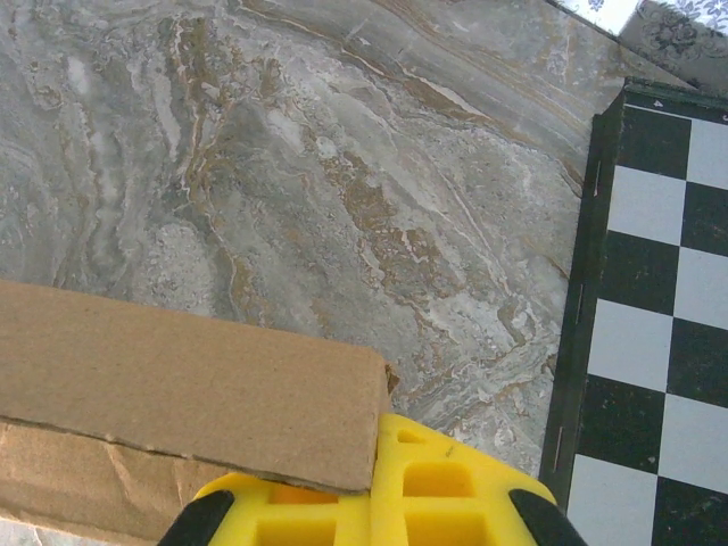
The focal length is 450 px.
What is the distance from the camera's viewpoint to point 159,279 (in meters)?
0.279

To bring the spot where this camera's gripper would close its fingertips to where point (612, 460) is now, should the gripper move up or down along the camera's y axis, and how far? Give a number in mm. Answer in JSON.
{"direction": "down", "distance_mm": 55}

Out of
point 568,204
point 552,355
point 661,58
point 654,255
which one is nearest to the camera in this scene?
point 654,255

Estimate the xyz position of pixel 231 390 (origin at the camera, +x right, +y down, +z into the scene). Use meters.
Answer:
(-0.023, 0.020, 0.075)

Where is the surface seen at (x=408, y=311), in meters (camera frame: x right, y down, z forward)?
(0.027, 0.023, 0.273)

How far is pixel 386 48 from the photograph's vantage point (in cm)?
31.7

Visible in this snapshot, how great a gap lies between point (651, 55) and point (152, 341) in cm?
37.5

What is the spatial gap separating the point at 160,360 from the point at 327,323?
0.631 ft

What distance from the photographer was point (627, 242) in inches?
9.42

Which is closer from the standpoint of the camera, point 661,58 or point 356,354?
point 356,354

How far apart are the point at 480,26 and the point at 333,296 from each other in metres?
0.224

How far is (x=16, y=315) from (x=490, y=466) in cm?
9.4

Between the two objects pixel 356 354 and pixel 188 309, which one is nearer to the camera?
pixel 356 354

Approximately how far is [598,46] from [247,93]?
25.3 centimetres

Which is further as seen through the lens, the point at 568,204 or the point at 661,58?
the point at 661,58

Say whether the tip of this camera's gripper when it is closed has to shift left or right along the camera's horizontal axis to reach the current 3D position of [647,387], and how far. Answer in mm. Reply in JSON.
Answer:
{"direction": "right", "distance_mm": 141}

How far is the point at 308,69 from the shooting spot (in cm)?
31.3

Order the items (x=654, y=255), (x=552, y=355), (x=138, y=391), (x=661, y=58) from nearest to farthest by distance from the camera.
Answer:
(x=138, y=391) → (x=654, y=255) → (x=552, y=355) → (x=661, y=58)

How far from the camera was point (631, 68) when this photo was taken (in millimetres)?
312

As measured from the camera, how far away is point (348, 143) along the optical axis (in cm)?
29.9

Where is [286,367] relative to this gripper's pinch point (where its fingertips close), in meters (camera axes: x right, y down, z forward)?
(-0.015, -0.018, -0.014)

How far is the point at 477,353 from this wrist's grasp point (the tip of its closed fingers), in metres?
0.186

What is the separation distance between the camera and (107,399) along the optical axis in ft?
0.241

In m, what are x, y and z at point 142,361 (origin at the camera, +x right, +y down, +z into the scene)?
(-0.040, 0.016, 0.080)

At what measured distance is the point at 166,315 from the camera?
0.089 metres

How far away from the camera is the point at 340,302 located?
0.900 feet

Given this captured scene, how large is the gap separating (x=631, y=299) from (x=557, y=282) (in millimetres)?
49
